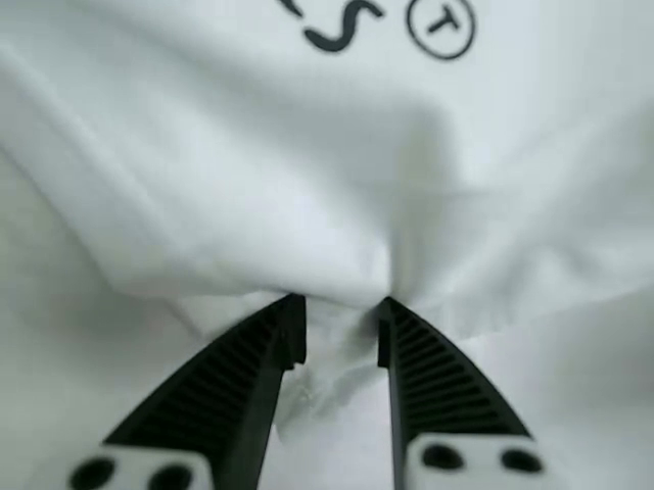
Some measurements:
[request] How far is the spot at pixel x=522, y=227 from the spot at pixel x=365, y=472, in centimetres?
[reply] 9.6
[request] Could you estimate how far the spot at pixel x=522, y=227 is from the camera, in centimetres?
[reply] 15.9
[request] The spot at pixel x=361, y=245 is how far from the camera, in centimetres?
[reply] 16.1
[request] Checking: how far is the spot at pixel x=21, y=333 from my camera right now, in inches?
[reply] 4.5
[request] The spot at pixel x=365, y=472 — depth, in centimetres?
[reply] 14.7
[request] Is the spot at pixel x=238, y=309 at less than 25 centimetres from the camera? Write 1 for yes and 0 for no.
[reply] 1
